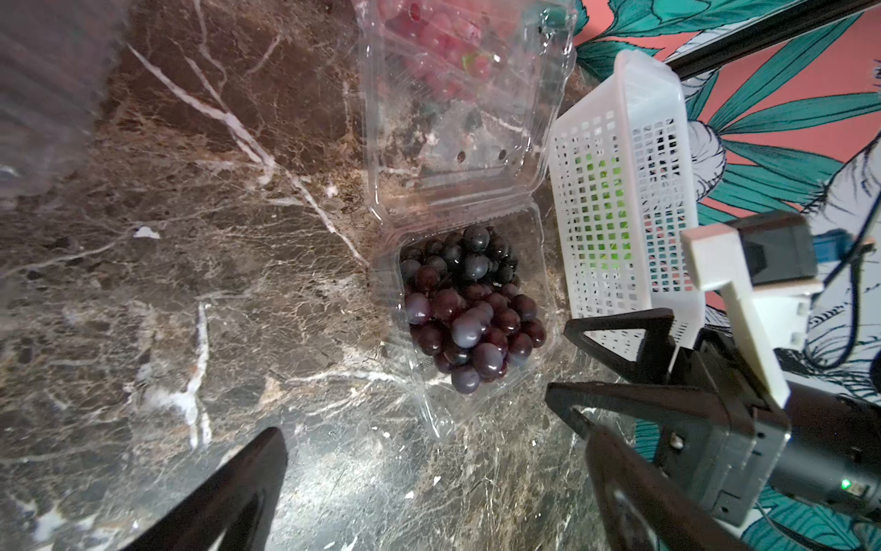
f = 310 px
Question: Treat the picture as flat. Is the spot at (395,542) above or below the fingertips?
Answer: The spot at (395,542) appears below the fingertips in the picture.

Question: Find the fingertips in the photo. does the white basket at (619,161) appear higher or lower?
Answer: The white basket at (619,161) is higher in the photo.

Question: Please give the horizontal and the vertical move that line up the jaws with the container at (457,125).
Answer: Pointing the fingers straight at the container at (457,125) calls for a shift of 2.4 centimetres to the right and 6.8 centimetres up.

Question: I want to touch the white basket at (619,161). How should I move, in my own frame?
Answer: For the tool tip to get to the white basket, move it 18.9 centimetres to the right, 3.6 centimetres up and 26.0 centimetres forward.

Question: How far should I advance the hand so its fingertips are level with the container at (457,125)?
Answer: The approach-axis offset between the TCP and the container at (457,125) is 26.1 centimetres.

